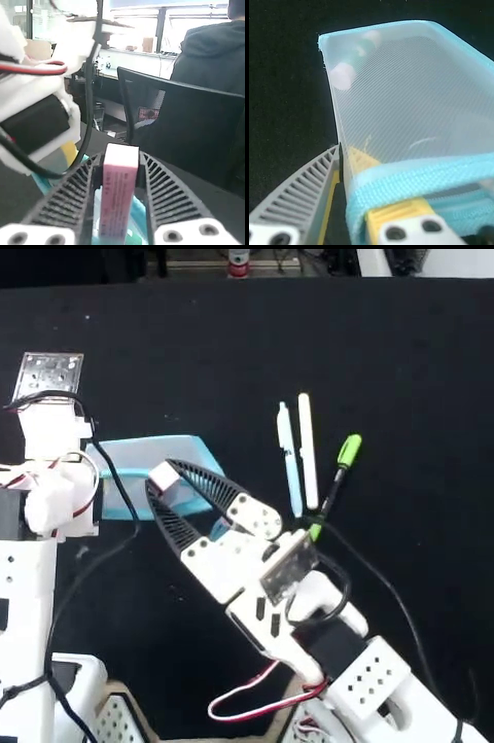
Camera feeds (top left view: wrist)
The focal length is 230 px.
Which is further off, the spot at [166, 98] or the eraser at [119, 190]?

the spot at [166, 98]

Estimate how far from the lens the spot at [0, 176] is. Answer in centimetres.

41.3 cm

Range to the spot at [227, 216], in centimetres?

36.7 cm

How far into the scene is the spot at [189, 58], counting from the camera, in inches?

31.3 in

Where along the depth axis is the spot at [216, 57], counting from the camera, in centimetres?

73.3 cm

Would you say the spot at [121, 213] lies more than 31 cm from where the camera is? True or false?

false

